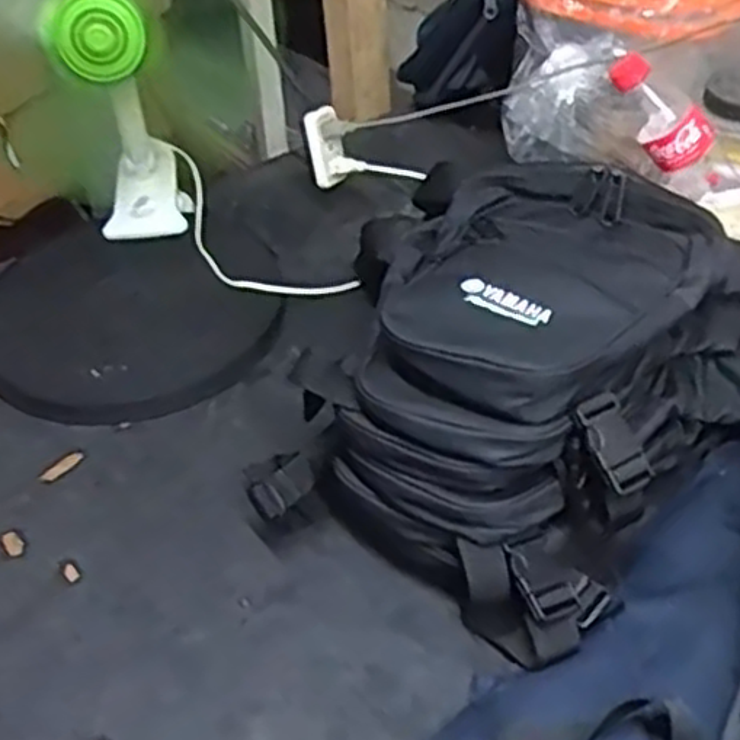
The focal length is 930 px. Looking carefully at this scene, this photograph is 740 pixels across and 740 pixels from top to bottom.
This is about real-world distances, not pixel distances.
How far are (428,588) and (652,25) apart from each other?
560 millimetres

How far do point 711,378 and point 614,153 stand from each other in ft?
1.103

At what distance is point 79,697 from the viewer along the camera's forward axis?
57.8 centimetres

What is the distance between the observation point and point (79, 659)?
1.967 ft

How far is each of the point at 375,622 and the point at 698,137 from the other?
19.47 inches

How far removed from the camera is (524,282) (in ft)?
2.013

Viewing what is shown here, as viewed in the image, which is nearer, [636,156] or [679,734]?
[679,734]

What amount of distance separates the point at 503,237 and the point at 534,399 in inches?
7.09

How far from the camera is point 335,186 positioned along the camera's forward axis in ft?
3.307

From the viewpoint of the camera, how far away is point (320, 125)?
37.68 inches

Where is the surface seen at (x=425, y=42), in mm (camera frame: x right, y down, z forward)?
(67, -396, 1125)

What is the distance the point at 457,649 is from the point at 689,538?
175 millimetres

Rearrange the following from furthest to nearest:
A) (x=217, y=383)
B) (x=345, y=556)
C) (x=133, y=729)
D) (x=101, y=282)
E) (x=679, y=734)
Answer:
(x=101, y=282), (x=217, y=383), (x=345, y=556), (x=133, y=729), (x=679, y=734)

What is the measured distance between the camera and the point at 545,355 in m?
0.554

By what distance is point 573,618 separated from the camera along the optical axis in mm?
571

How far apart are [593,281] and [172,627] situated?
0.362 metres

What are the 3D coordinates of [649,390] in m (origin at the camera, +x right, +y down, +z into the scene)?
(0.191, 0.014, 0.643)

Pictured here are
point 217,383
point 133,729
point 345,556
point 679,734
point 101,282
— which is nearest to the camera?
point 679,734

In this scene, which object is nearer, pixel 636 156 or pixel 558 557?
pixel 558 557

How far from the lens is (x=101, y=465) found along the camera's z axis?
739 mm

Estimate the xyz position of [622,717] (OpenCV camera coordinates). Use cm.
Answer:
(13.6, 18.7, 50.7)

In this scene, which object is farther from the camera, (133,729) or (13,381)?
(13,381)

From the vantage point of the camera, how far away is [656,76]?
855 mm
